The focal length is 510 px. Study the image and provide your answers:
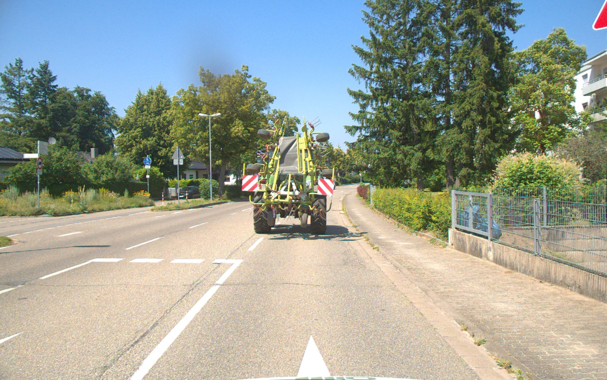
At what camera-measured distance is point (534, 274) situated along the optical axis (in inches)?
326

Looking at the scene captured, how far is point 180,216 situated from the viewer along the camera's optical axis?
24.6 m

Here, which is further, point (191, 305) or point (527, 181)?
point (527, 181)

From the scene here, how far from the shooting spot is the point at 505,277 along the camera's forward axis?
8359 mm

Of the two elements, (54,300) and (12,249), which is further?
(12,249)

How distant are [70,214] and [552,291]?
25.1 m

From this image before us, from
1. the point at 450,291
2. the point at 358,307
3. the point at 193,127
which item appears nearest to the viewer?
the point at 358,307

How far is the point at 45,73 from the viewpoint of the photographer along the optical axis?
7687cm

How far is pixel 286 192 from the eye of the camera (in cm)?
1596

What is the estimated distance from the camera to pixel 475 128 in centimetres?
3633

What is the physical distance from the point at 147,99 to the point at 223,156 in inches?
843

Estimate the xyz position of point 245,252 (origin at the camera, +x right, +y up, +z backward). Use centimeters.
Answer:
(-146, -144, -1181)

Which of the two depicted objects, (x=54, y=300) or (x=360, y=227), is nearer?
(x=54, y=300)

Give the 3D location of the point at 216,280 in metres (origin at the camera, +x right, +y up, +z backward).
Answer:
(-1.51, -1.45, -8.38)

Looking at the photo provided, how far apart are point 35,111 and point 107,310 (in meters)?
80.2

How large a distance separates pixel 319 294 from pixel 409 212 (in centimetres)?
1051

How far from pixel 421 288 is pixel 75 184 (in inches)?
1649

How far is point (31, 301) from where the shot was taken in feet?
22.3

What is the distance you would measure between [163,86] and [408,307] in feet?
188

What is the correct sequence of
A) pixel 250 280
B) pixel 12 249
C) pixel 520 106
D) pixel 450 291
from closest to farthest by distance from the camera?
1. pixel 450 291
2. pixel 250 280
3. pixel 12 249
4. pixel 520 106

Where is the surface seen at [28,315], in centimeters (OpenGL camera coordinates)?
(-327, -144, -598)

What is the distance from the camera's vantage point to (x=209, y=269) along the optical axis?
944cm

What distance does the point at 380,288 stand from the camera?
7843 mm
